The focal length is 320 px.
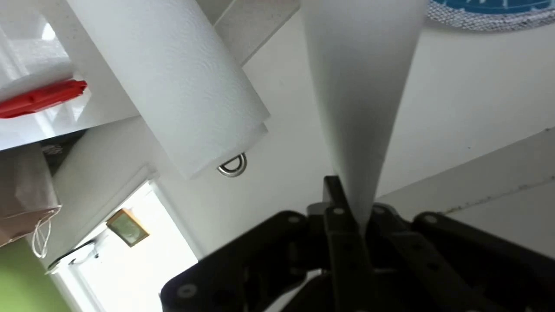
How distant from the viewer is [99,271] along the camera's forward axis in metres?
1.66

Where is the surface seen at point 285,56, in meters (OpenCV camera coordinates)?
(0.012, -0.208, 0.651)

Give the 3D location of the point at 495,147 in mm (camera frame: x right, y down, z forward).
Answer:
(375, -17, 552)

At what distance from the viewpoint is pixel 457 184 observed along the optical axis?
572mm

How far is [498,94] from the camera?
0.52 meters

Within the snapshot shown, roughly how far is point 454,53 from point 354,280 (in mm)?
570

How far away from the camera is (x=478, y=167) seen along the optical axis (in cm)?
56.3

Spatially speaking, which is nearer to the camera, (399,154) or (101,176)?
(399,154)

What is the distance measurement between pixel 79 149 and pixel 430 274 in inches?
58.95

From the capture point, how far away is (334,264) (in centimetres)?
8.8

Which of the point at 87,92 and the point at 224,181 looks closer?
the point at 87,92

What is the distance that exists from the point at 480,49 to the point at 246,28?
43.6 centimetres

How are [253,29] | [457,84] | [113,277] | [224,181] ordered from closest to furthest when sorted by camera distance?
[457,84], [253,29], [224,181], [113,277]

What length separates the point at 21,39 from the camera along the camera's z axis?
45.5 centimetres

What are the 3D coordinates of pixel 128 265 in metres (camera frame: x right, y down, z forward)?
(-0.665, 0.476, 1.400)

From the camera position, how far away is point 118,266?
1.48 m

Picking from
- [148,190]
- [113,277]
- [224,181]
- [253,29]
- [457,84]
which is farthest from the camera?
[113,277]

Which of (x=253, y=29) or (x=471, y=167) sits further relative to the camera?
(x=253, y=29)

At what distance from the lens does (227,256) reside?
9.7cm

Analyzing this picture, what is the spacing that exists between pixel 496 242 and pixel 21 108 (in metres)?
0.69

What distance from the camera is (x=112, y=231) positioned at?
1388 millimetres

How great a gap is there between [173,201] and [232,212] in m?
0.26

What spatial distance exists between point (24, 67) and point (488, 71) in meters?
0.75
